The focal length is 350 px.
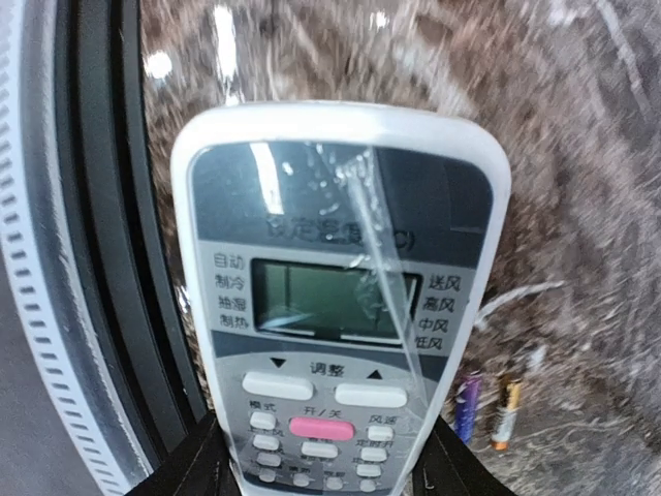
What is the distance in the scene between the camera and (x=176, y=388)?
0.545 ft

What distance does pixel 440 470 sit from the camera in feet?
0.208

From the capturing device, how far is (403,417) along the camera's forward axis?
0.069 meters

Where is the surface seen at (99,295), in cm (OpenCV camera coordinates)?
(-11.5, 2.4, 15.8)

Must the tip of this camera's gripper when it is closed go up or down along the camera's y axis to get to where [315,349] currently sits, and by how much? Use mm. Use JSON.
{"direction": "up", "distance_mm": 33}

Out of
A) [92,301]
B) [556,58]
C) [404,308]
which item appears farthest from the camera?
[92,301]

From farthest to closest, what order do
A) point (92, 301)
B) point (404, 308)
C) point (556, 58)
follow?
point (92, 301), point (556, 58), point (404, 308)

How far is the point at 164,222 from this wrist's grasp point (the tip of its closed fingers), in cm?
10.8

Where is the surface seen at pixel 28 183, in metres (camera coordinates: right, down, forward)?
(-0.161, -0.036, 0.147)

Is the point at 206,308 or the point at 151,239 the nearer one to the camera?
the point at 206,308

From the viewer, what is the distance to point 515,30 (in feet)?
0.378

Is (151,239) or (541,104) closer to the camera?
(541,104)

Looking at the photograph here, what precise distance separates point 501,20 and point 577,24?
0.042 meters

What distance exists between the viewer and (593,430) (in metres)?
0.152

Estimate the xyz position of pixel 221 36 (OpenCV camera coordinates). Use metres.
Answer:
(-0.042, -0.090, 0.127)

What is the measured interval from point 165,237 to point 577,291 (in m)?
0.193

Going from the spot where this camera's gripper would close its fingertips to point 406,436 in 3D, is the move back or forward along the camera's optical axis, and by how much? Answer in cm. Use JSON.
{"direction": "back", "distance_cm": 2.2}

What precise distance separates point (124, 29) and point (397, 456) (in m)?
0.199

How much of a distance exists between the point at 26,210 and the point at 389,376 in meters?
0.203

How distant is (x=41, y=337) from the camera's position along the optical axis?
0.167m

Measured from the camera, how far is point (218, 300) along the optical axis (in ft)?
0.203

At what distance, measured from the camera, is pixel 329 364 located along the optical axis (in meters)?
0.064

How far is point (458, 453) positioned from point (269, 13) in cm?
16.2

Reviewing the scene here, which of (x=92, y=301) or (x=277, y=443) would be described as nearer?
(x=277, y=443)

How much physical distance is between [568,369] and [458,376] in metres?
0.064

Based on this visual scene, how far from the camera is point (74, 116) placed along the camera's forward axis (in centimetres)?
13.9

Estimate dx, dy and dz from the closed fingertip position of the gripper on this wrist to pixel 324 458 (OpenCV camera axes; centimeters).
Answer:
(0.1, -0.1, -1.7)
